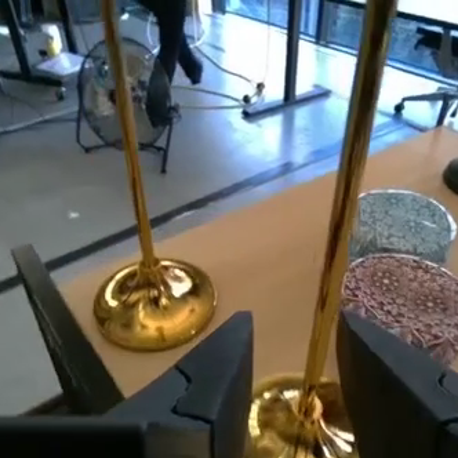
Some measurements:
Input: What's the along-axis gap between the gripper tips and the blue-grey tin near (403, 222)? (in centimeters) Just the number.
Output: 14.7
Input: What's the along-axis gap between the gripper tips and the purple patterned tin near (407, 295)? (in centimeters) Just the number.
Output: 9.3
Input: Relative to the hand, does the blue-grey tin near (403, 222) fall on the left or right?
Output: right
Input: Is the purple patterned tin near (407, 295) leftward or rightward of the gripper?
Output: right
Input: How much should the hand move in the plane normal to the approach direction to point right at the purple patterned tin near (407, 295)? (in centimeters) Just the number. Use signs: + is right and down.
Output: [6.2, 3.5]
